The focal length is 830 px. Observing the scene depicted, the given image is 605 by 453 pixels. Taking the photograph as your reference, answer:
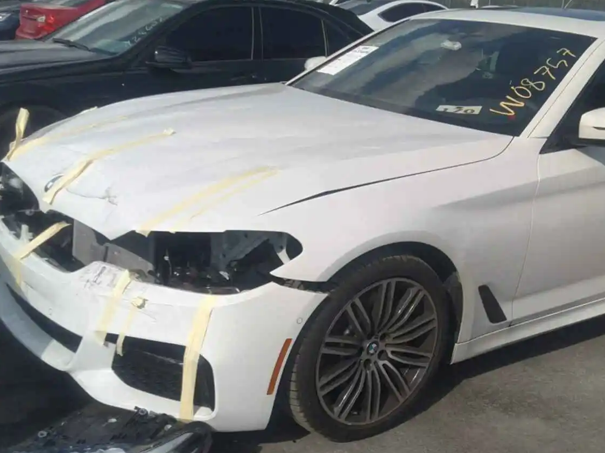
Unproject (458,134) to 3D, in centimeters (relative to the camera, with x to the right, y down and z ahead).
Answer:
(68, -40, 364)

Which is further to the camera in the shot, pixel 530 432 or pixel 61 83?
pixel 61 83

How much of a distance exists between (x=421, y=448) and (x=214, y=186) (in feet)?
4.48

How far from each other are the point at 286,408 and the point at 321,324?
0.38 m

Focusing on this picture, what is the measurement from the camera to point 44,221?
352cm

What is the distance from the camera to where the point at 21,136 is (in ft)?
13.9

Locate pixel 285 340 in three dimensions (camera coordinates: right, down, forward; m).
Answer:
(-0.06, 0.40, 2.93)

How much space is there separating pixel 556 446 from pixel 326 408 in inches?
41.1

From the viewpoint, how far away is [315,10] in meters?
7.76

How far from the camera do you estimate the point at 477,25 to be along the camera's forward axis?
4.46 m

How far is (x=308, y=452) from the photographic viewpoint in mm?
3289

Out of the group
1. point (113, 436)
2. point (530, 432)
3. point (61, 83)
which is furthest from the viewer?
point (61, 83)

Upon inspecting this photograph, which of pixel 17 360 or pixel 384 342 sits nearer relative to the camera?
pixel 384 342

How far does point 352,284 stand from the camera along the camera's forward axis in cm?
305

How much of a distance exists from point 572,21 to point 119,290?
2.73 meters

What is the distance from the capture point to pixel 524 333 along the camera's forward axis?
3.80m

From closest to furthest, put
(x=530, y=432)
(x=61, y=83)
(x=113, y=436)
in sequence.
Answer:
(x=113, y=436) → (x=530, y=432) → (x=61, y=83)

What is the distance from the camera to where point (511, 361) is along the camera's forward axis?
4.21 metres

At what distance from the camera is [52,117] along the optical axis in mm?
6488

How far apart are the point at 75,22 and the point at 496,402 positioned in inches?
227

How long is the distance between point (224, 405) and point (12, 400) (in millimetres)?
1138

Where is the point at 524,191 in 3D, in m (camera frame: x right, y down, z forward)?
(0.95, -0.15, 3.52)
